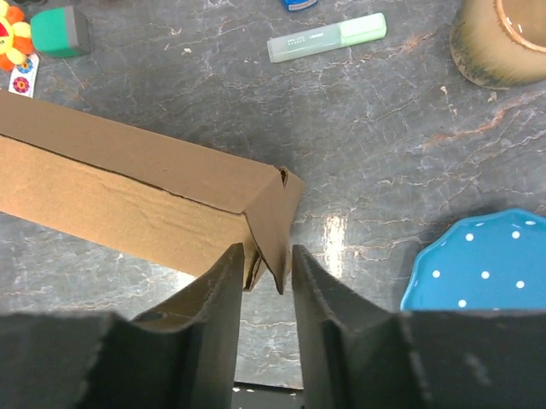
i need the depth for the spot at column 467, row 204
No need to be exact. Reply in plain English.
Estimated at 33 centimeters.
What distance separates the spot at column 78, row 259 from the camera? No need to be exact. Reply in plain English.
Maybe 37 centimeters.
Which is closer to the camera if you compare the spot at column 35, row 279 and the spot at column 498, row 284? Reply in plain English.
Should be the spot at column 498, row 284.
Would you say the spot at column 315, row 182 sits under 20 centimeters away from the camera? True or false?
False
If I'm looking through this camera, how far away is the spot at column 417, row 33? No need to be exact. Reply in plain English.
Roughly 33 centimeters.
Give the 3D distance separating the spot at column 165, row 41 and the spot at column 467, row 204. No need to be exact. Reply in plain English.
Somewhere around 36 centimeters.
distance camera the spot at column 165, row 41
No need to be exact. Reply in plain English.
Close to 35 centimeters.
